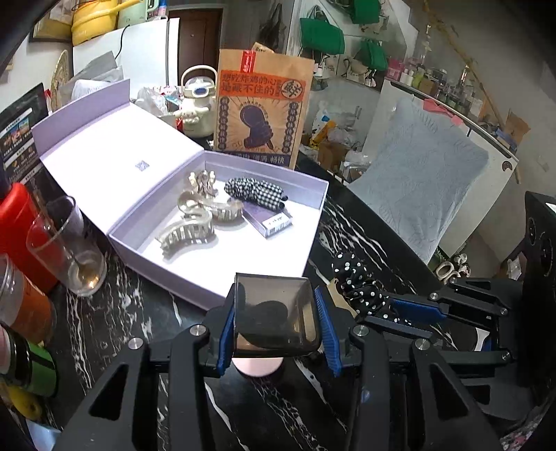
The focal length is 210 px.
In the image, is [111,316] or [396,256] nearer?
[111,316]

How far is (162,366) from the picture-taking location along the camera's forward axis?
0.063 metres

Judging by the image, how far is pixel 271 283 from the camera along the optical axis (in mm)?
110

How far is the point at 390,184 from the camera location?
29.45 inches

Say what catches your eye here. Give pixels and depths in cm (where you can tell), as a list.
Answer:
- red canister (17,229)
- checked scrunchie (255,191): 30.4 cm
- open lilac box (315,222)
- box lid (104,163): 22.3 cm
- small purple card box (269,219): 29.6 cm
- drinking glass (66,246)

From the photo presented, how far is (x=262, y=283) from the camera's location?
108mm

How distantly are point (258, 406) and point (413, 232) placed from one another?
0.790 meters

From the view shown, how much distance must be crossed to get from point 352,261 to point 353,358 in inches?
3.29

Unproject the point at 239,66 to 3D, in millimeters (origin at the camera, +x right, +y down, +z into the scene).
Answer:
(-57, -258, 248)

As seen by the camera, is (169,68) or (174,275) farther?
(169,68)

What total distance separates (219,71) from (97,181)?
24.1 cm

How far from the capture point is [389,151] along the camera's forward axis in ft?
2.399

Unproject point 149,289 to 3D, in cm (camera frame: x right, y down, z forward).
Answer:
(-15.6, 6.7, 22.0)

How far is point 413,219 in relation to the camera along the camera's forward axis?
702 millimetres

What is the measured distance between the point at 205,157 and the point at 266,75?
175mm

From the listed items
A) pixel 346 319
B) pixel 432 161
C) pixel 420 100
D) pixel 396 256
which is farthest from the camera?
pixel 420 100

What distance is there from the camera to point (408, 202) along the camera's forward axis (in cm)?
70.6

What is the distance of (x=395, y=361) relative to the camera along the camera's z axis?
0.204 ft
